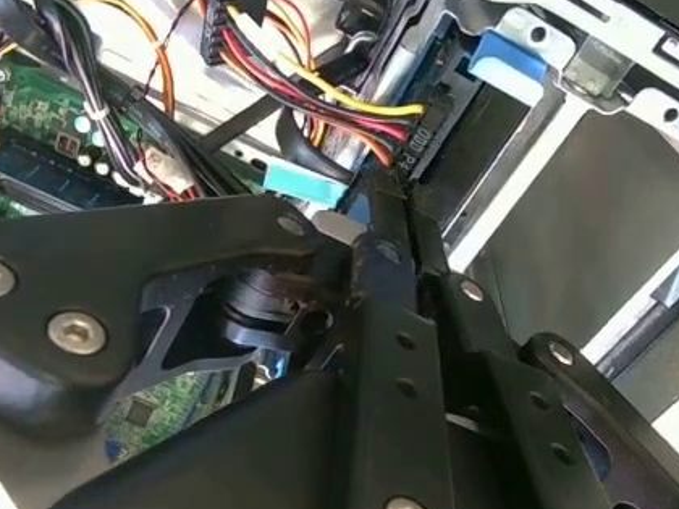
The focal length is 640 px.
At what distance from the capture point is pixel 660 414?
0.167m

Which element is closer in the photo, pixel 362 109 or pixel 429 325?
pixel 429 325

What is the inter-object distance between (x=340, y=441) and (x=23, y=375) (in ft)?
0.113

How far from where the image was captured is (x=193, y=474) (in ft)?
0.212

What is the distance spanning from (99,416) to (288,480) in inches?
0.87

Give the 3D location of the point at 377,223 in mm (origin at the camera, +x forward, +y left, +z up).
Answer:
(131, -8, 6)

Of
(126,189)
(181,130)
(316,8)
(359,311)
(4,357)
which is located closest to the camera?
(4,357)

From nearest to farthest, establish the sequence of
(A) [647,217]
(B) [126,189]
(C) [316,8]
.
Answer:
(A) [647,217], (C) [316,8], (B) [126,189]

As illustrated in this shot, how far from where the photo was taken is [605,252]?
0.699ft

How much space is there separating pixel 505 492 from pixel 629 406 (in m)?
0.042

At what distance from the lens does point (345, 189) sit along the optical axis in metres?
0.158

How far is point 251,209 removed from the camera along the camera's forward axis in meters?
0.111

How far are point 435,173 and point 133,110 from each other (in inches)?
5.63

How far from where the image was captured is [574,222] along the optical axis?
245mm

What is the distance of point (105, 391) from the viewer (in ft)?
0.225

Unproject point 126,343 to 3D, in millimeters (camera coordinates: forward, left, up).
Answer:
(74, 24, -10)

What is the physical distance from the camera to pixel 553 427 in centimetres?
8.7

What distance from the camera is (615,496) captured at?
0.335 ft

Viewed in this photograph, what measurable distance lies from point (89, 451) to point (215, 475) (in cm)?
1.5

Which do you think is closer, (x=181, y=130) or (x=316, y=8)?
(x=181, y=130)

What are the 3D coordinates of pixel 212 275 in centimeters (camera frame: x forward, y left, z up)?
(9.7, 1.9, -0.3)

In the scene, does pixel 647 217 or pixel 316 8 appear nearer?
pixel 647 217

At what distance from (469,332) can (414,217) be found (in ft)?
0.136
